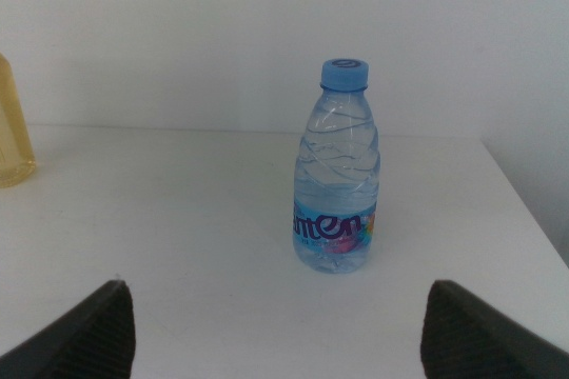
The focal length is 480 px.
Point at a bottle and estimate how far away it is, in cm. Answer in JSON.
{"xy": [339, 156], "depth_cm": 33.7}
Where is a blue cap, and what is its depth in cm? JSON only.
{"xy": [344, 72], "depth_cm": 31.3}
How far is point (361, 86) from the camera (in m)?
0.319
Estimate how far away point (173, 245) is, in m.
0.419
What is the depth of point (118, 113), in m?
0.645
